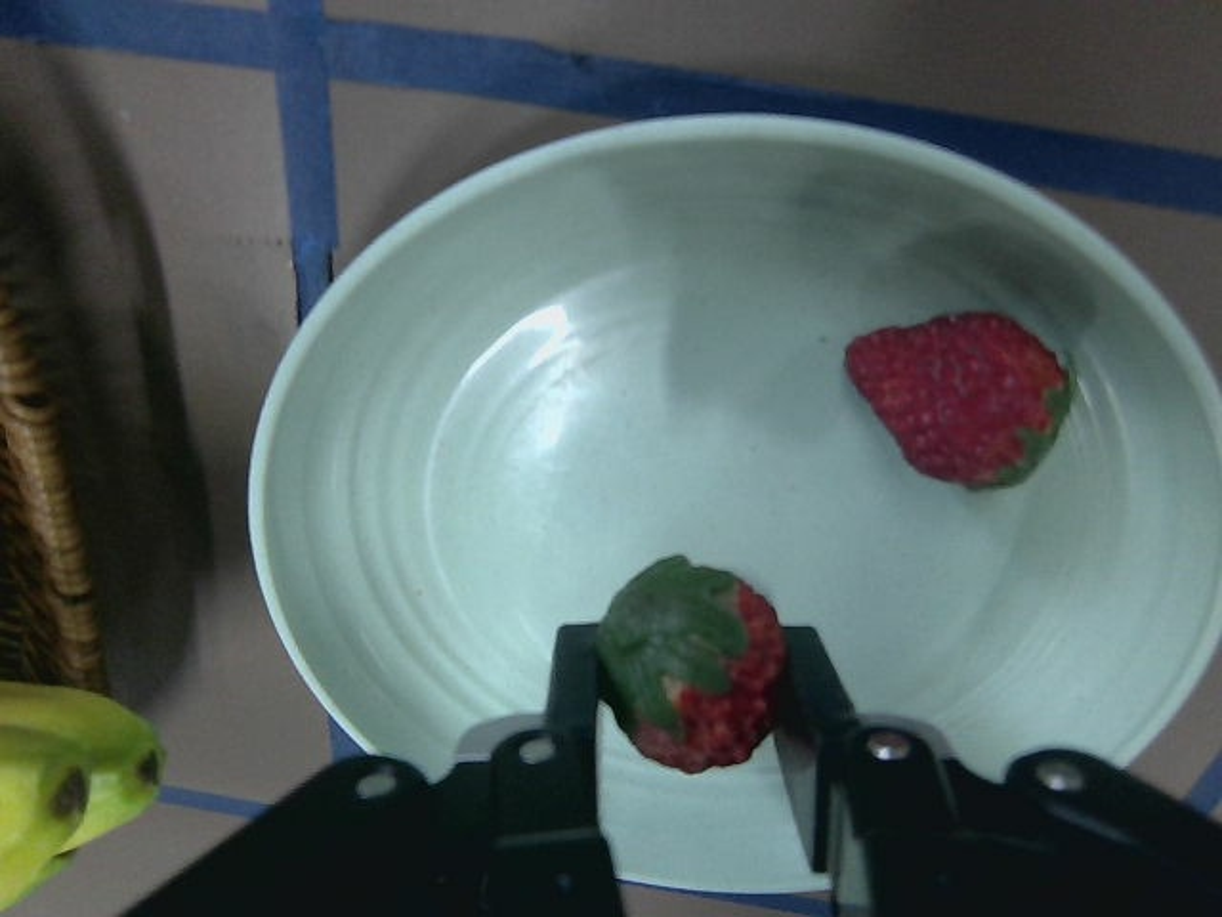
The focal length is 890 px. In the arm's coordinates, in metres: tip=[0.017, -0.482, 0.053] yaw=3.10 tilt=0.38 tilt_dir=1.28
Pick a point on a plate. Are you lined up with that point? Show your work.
Plate: at (569, 381)
Where the gripper would land: (690, 673)
Gap right in the picture: about -0.027 m
Gap up in the picture: about 0.035 m
Picture right, in the arm's axes = (cos(yaw), sin(yaw)) = (cos(3.10), sin(3.10)) = (-0.999, 0.042)
Picture up, in the arm's axes = (-sin(yaw), cos(yaw)) = (-0.042, -0.999)
Move = gap right * picture right + gap up * picture up = -0.027 * (-0.999, 0.042) + 0.035 * (-0.042, -0.999) = (0.026, -0.036) m
New position = tip + move = (0.017, -0.482) + (0.026, -0.036) = (0.043, -0.518) m
Length of the move = sqrt(0.026^2 + (-0.036)^2) = 0.044 m
Lined up (within 0.02 m)? 0.044 >= 0.02, so no
